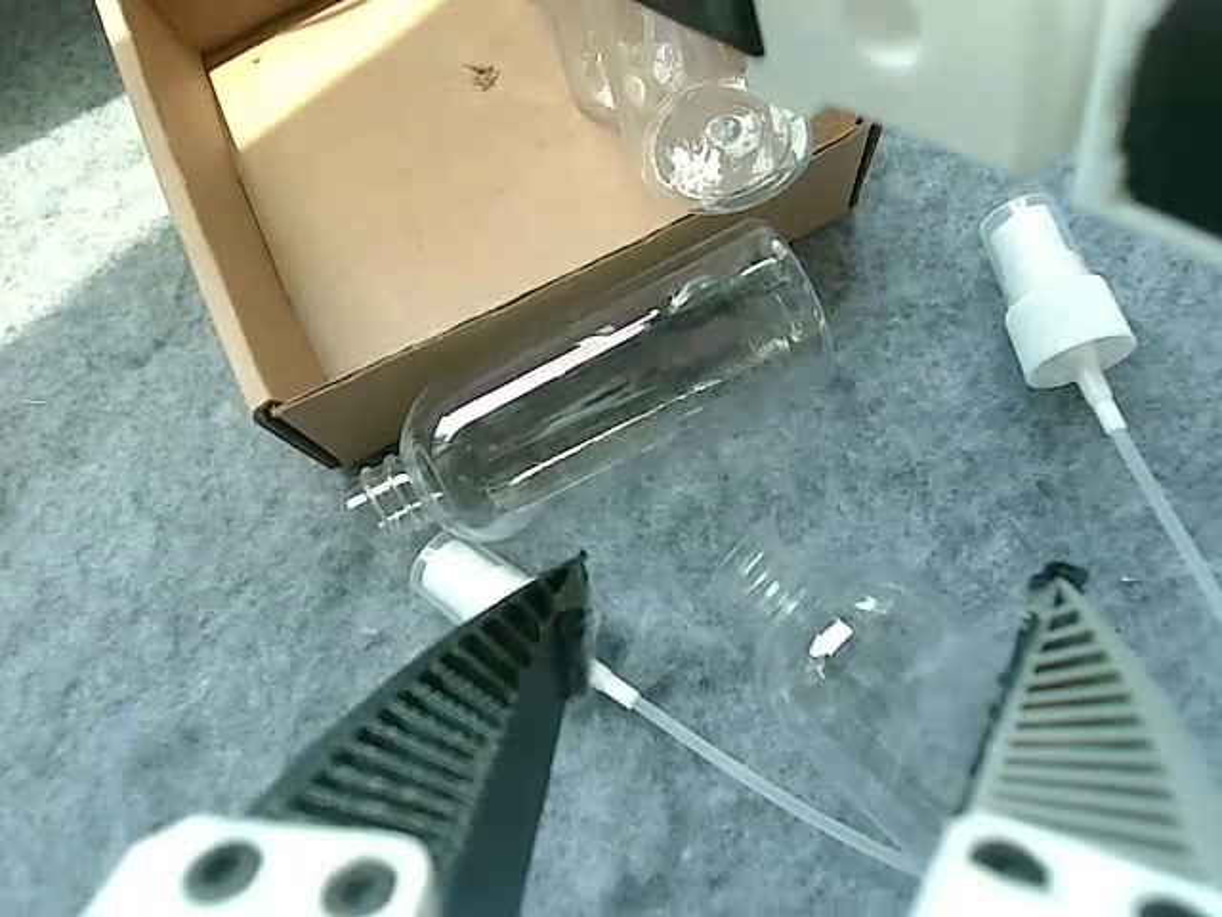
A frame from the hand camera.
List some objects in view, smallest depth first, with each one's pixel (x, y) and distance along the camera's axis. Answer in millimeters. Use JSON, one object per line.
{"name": "clear plastic bottle", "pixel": [476, 459], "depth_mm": 186}
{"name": "white spray pump", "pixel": [1064, 323], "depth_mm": 187}
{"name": "clear plastic bottle", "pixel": [871, 671], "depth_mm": 189}
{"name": "white spray pump", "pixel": [461, 579], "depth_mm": 194}
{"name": "cardboard box", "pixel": [371, 201], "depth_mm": 242}
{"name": "clear plastic bottle", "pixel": [594, 62], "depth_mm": 244}

